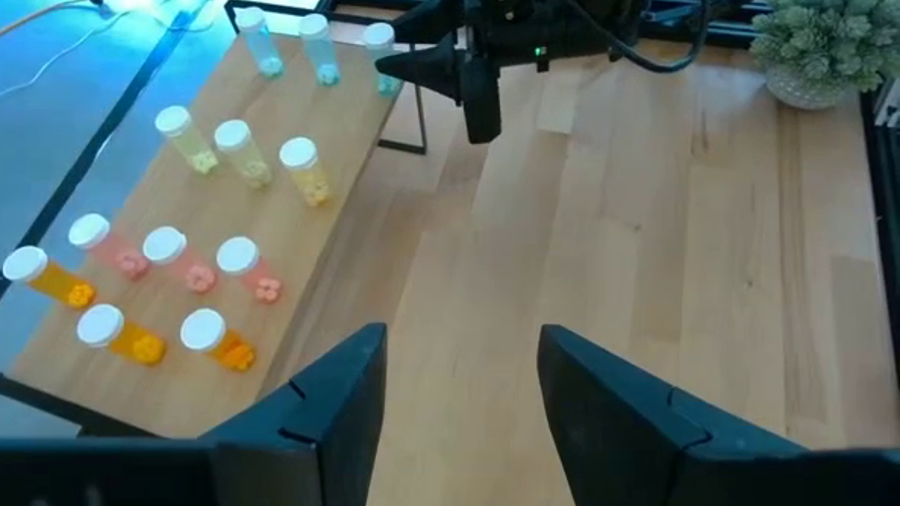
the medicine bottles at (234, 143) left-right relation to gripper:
Left
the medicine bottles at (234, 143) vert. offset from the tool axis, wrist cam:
Up by 17 millimetres
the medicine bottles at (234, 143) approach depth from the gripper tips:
290 millimetres
